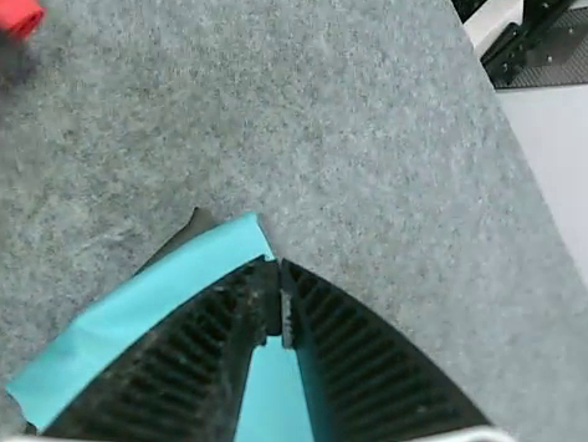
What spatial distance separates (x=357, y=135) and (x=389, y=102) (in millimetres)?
34

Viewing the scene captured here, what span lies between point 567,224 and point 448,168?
0.516 metres

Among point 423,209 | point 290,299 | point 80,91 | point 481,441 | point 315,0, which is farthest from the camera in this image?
point 423,209

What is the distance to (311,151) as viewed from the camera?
345mm

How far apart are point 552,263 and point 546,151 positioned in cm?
55.1

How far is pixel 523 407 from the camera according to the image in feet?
1.537

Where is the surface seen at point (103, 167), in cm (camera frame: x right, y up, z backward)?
(-9.5, 2.7, -28.7)

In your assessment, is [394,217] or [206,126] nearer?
[206,126]

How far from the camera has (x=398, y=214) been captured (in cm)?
38.3

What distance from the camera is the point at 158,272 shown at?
280mm

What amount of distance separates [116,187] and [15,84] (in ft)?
0.214

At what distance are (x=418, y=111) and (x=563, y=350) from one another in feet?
0.852

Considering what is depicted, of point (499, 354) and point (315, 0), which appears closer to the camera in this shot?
point (315, 0)

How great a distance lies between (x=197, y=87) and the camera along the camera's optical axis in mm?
306

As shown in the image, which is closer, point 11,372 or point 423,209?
point 11,372

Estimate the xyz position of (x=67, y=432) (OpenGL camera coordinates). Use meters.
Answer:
(-0.033, -0.030, -0.084)

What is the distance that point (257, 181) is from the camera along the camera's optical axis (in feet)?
1.081

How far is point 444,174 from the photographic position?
0.399 meters

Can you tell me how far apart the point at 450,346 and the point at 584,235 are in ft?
1.589

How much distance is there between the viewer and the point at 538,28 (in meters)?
1.184

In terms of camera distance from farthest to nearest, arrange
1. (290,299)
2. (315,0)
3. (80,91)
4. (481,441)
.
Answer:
1. (315,0)
2. (80,91)
3. (290,299)
4. (481,441)

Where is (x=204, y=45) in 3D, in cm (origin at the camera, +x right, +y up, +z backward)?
(-4.8, 9.5, -30.5)

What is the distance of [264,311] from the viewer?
131mm
